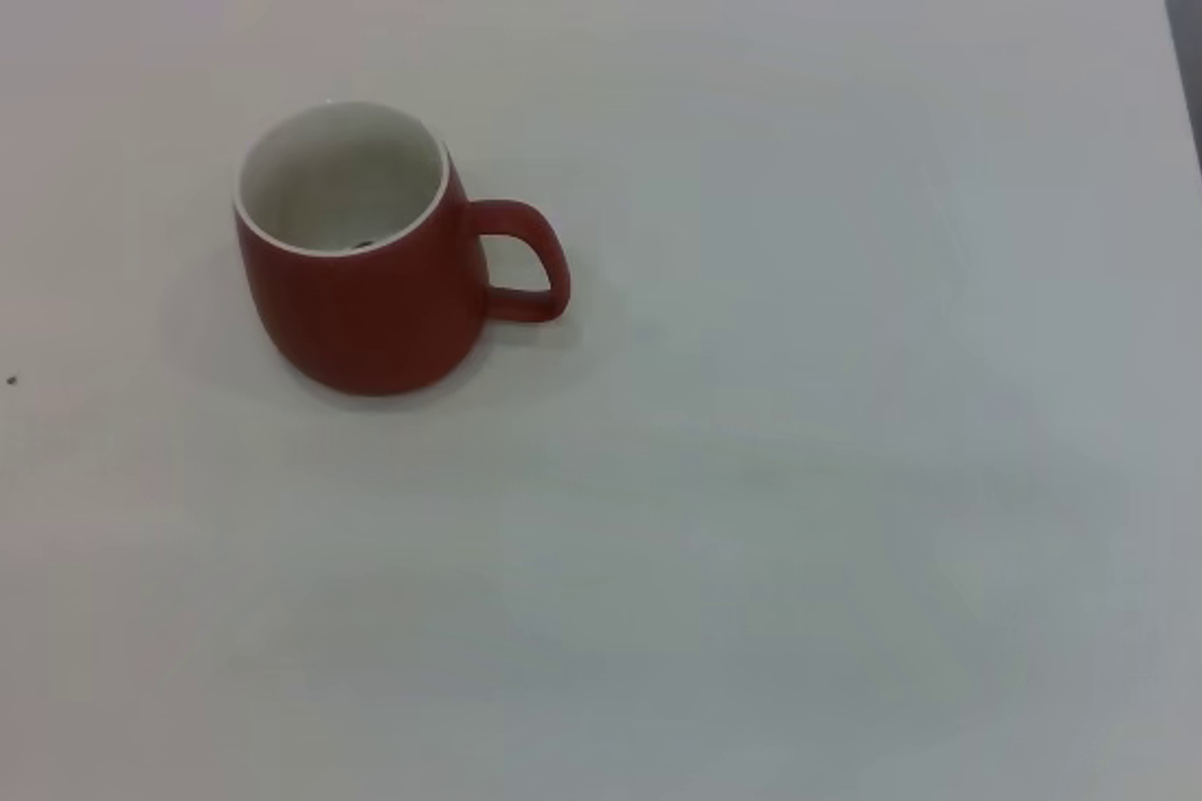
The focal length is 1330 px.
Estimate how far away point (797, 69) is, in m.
0.63
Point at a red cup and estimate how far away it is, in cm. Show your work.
Pixel: (406, 306)
Edge pixels: (317, 108), (455, 365)
Apparent size = √((455 − 317)² + (365 − 108)²) = 292 px
True size ≈ 10.5 cm
Depth = focal length × true size ÷ apparent size = 1330 × 10.5 ÷ 292 = 47.8 cm
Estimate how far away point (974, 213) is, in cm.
59.0
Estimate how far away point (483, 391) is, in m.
0.54
